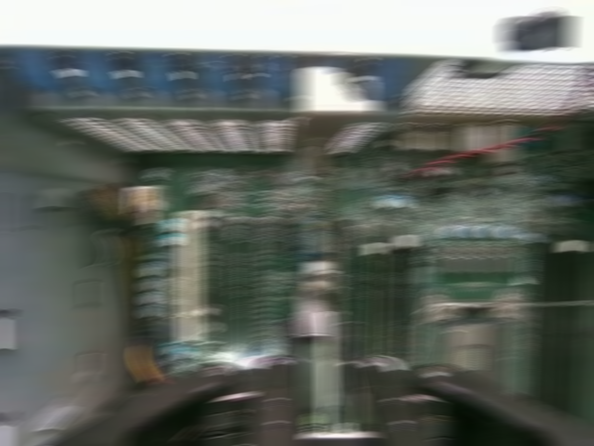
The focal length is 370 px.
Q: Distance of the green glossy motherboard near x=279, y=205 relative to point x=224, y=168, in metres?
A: ~0.045 m
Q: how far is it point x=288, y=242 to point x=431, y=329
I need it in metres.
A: ~0.120 m
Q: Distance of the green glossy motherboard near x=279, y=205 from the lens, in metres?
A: ~0.251 m
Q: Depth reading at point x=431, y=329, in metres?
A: ~0.259 m
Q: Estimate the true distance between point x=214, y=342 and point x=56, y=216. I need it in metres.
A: ~0.131 m
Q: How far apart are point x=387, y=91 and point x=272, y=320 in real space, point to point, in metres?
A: ~0.171 m
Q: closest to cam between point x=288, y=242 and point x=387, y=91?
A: Point x=387, y=91
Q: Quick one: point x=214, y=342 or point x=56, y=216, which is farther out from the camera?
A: Point x=214, y=342
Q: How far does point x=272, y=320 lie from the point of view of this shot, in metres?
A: ~0.253 m
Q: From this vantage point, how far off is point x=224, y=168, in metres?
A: ~0.248 m
